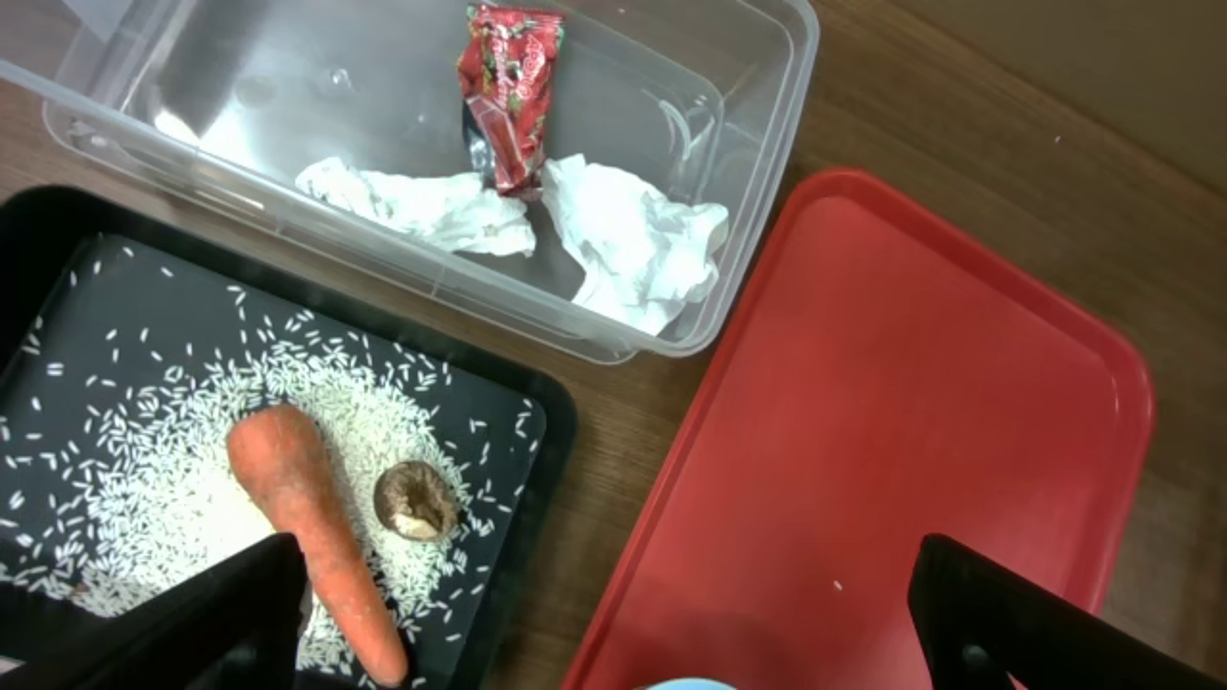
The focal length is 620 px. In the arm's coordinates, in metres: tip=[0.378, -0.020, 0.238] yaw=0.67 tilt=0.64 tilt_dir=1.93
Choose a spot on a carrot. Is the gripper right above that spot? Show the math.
Carrot: pixel (278, 457)
Spot straight below the gripper: (510, 474)
Gap right in the image ≈ -0.105 m
Gap up in the image ≈ 0.009 m
Image right, in the arm's axes = (cos(yaw), sin(yaw)) = (cos(0.67), sin(0.67)) = (0.784, 0.621)
Image up, in the arm's axes = (-sin(yaw), cos(yaw)) = (-0.621, 0.784)
Move = gap right × image right + gap up × image up = -0.105 × (0.784, 0.621) + 0.009 × (-0.621, 0.784) = (-0.088, -0.058) m
New position = tip + move = (0.378, -0.020) + (-0.088, -0.058) = (0.290, -0.078) m
Distance to move = √((-0.088)² + (-0.058)²) = 0.105 m
Lined up (within 0.02 m)? 0.105 ≥ 0.02, so no
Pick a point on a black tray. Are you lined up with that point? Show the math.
Black tray: pixel (66, 230)
Spot straight below the gripper: (510, 474)
Gap right in the image ≈ -0.215 m
Gap up in the image ≈ 0.114 m
Image right, in the arm's axes = (cos(yaw), sin(yaw)) = (cos(0.67), sin(0.67)) = (0.784, 0.621)
Image up, in the arm's axes = (-sin(yaw), cos(yaw)) = (-0.621, 0.784)
Move = gap right × image right + gap up × image up = -0.215 × (0.784, 0.621) + 0.114 × (-0.621, 0.784) = (-0.239, -0.044) m
New position = tip + move = (0.378, -0.020) + (-0.239, -0.044) = (0.139, -0.064) m
Distance to move = √((-0.239)² + (-0.044)²) = 0.243 m
Lined up (within 0.02 m)? 0.243 ≥ 0.02, so no
